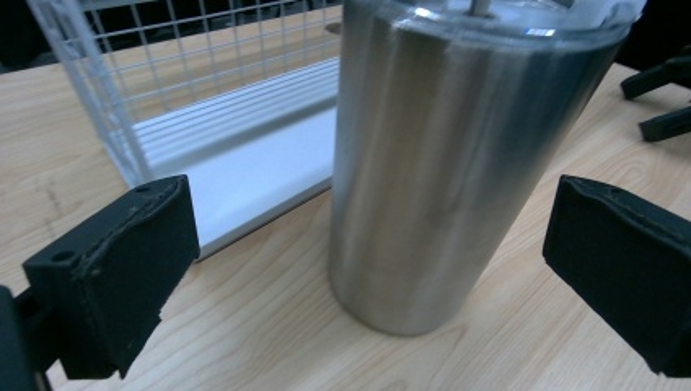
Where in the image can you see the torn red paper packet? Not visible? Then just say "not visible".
not visible
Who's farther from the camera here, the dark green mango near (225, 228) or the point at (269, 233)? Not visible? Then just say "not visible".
not visible
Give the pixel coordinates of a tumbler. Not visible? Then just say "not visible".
(457, 155)
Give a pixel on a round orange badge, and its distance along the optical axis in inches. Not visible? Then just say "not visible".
not visible
